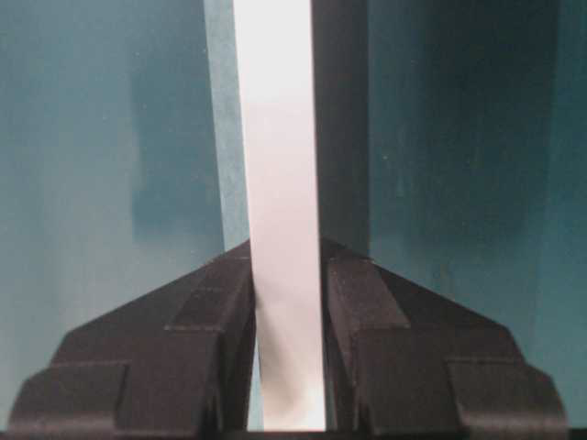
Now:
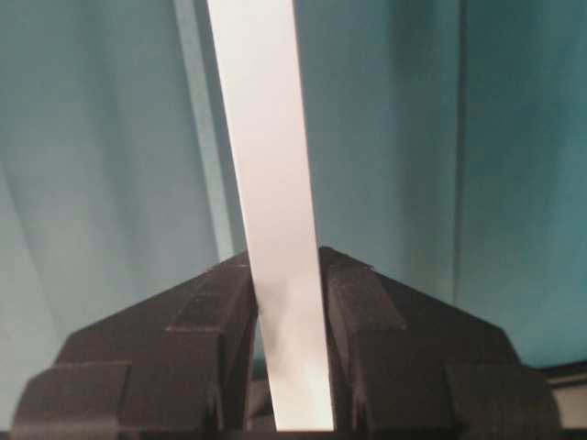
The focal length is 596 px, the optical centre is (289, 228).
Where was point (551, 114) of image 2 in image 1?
out of view
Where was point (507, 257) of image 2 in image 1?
out of view
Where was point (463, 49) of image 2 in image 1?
out of view
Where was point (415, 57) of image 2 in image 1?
out of view
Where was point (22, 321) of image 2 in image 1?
out of view
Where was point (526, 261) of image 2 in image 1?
out of view
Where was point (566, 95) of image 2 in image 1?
out of view
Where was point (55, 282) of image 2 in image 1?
out of view
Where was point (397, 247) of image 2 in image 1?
out of view
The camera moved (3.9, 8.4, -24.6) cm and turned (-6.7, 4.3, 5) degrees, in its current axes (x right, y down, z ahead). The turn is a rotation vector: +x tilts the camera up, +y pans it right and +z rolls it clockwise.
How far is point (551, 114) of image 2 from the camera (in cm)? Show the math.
Match in image 1: out of view, so can't triangulate
Depth ≈ 42.6 cm
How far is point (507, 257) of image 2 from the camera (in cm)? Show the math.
Match in image 1: out of view, so can't triangulate
Depth ≈ 47.5 cm
